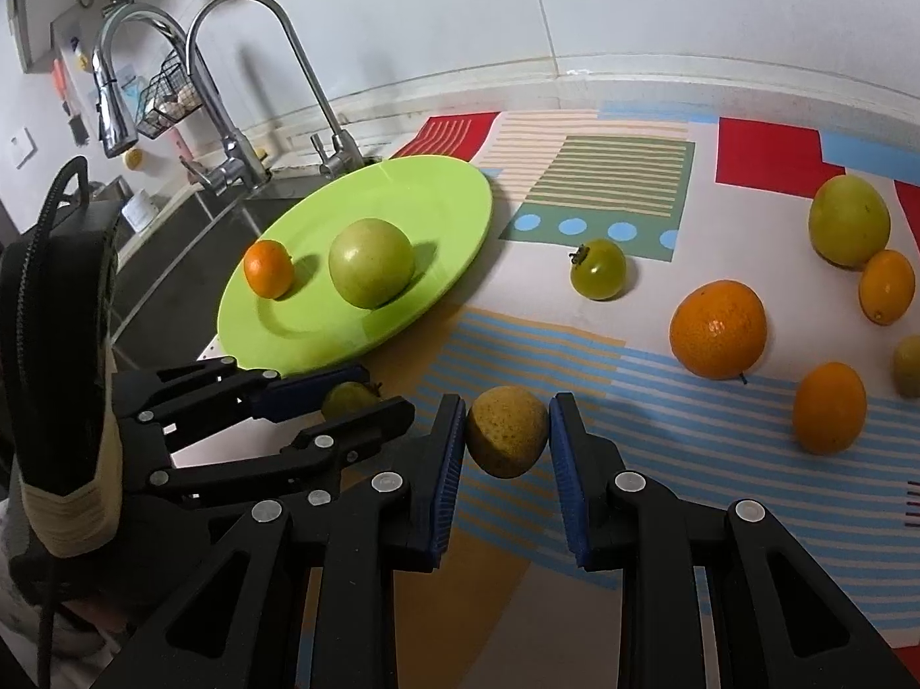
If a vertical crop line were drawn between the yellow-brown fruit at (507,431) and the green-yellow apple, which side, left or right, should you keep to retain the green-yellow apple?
right
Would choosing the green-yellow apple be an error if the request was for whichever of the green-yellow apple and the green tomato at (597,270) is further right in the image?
no
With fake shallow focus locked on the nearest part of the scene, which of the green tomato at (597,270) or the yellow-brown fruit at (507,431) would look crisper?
the yellow-brown fruit
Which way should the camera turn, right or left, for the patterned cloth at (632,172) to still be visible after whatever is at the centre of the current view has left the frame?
right
